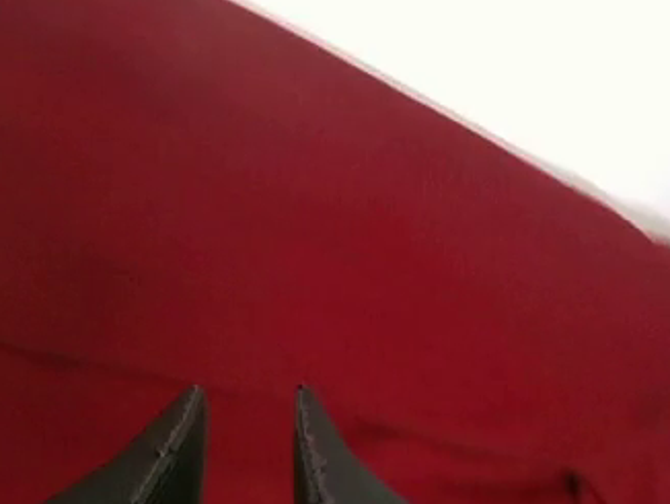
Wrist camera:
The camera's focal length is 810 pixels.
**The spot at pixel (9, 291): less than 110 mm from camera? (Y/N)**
N

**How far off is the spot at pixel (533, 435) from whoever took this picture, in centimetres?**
about 35.6 cm

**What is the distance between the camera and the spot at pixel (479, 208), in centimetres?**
about 31.7 cm

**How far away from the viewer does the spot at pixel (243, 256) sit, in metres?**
about 0.263 m

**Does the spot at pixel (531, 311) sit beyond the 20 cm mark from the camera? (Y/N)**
Y

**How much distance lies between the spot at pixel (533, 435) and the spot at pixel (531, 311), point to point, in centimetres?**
about 5.7 cm

